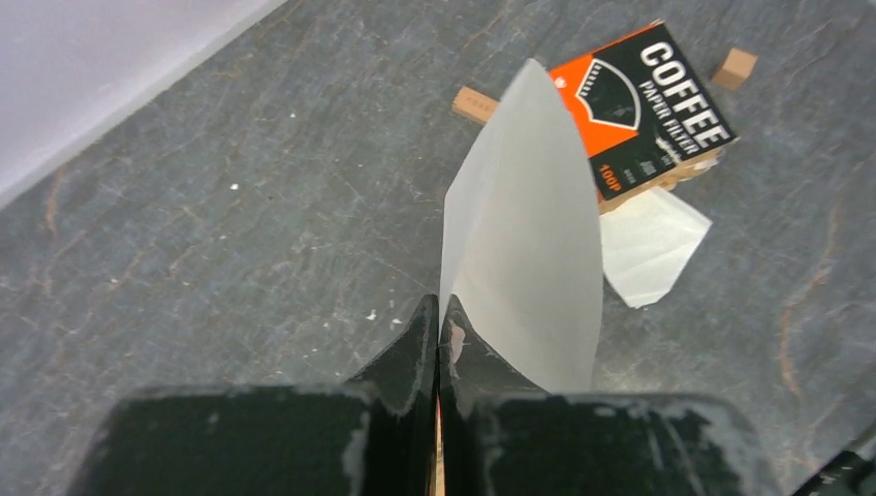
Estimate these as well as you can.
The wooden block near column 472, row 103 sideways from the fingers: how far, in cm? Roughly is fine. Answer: 3 centimeters right.
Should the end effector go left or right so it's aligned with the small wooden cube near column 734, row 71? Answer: Right.
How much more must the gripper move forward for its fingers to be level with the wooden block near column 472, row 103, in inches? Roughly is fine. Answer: ~13 inches.
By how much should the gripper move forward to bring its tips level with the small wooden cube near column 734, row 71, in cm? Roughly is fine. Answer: ~32 centimeters.
